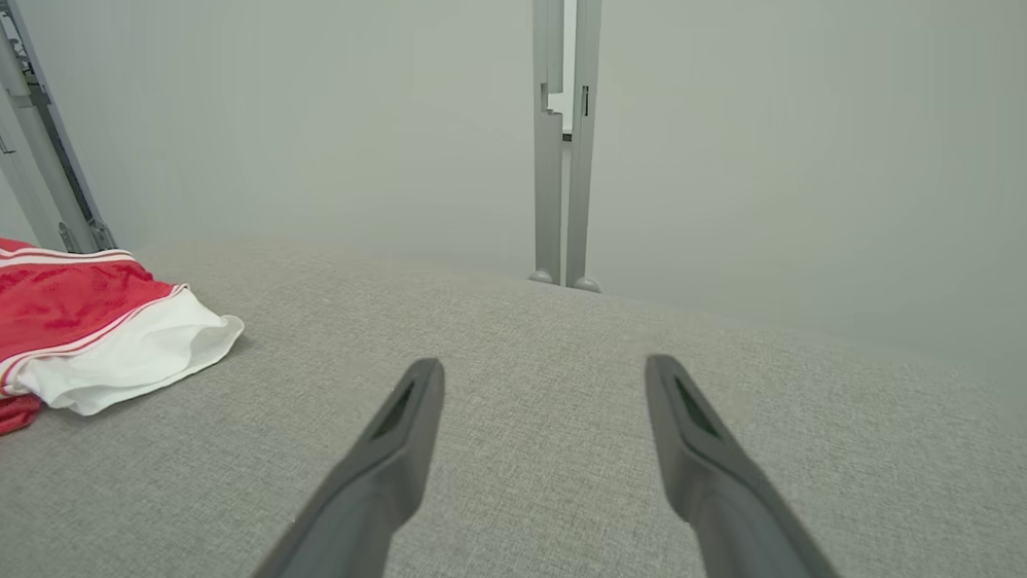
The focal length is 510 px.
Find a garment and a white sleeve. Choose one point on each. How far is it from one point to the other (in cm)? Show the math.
Garment: at (34, 324), depth ≈ 34.6 cm
White sleeve: at (176, 336), depth ≈ 34.3 cm
Difference in the image plane ≈ 10.8 cm
Depth difference = 34.6 - 34.3 = 0.3 cm
Distance = √(difference in the image plane² + depth difference²) = √(10.8² + 0.3²) = 10.8 cm
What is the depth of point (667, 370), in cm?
9.9
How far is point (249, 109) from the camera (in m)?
0.83
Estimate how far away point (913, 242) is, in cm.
56.6
